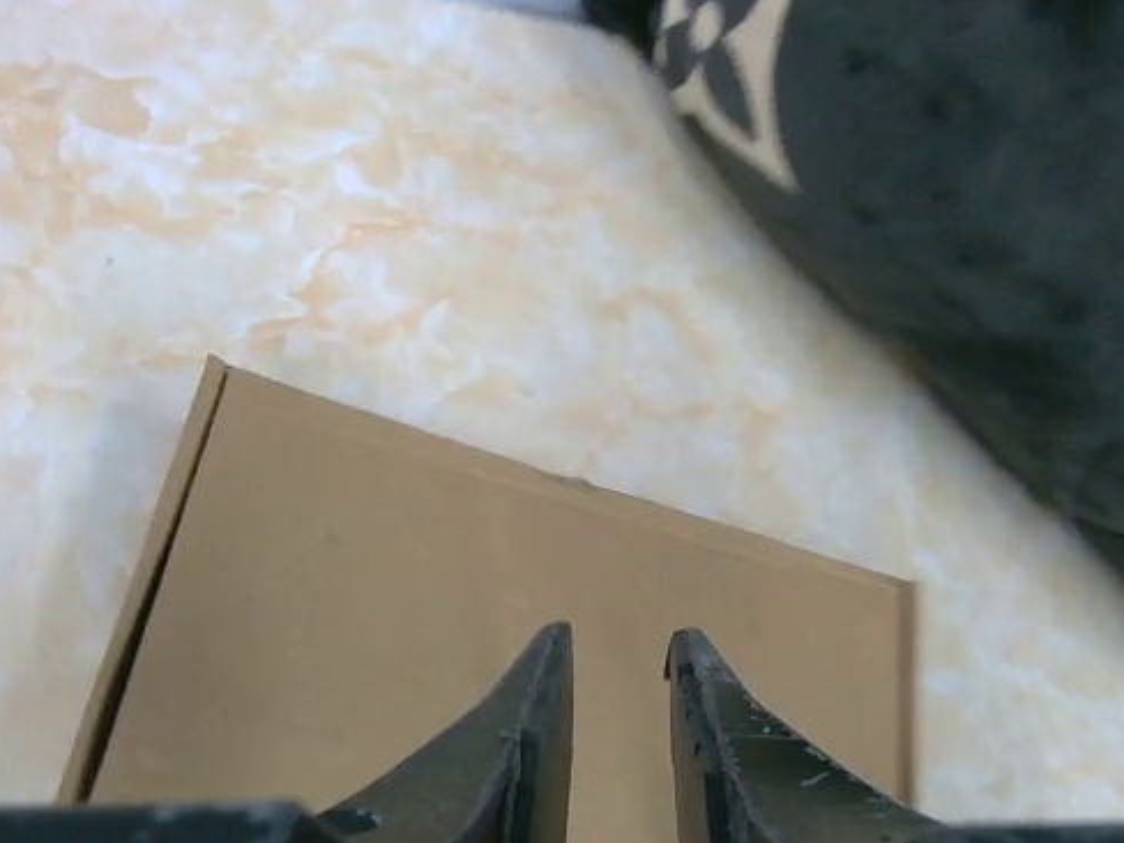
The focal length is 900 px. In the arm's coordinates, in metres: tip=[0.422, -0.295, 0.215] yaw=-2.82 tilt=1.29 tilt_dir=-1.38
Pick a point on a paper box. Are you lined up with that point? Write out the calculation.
Paper box: pixel (346, 567)
Where the gripper would land if lowered vertically: (405, 780)
Offset right in the picture ≈ -0.035 m
Offset up in the picture ≈ 0.051 m
Picture right, in the arm's axes = (cos(yaw), sin(yaw)) = (cos(-2.82), sin(-2.82)) = (-0.949, -0.316)
Picture up, in the arm's axes = (-sin(yaw), cos(yaw)) = (0.316, -0.949)
Move = offset right × picture right + offset up × picture up = -0.035 × (-0.949, -0.316) + 0.051 × (0.316, -0.949) = (0.049, -0.037) m
Target = tip + move = (0.422, -0.295) + (0.049, -0.037) = (0.471, -0.332) m
Length of the move = √(0.049² + (-0.037)²) = 0.061 m
Lined up (within 0.02 m)? 0.061 ≥ 0.02, so no
